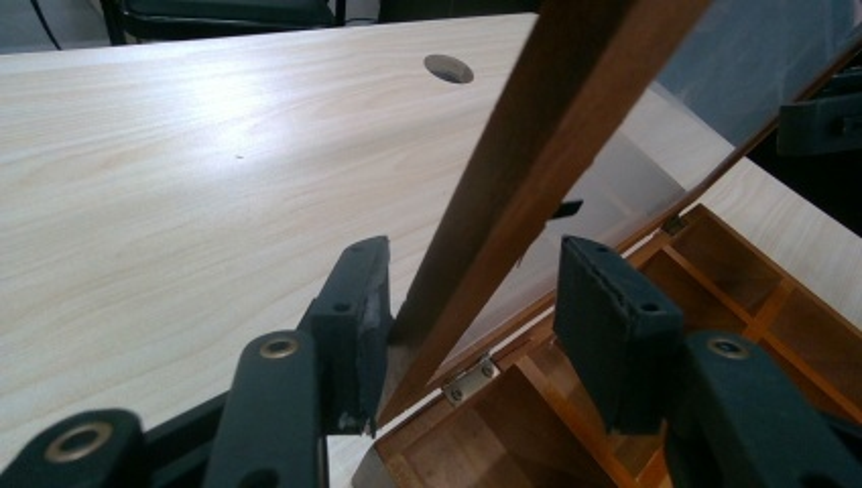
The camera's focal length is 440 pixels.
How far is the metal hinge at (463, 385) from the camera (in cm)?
16.8
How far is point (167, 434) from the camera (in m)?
0.063
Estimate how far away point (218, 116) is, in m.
0.287
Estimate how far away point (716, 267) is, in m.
0.279
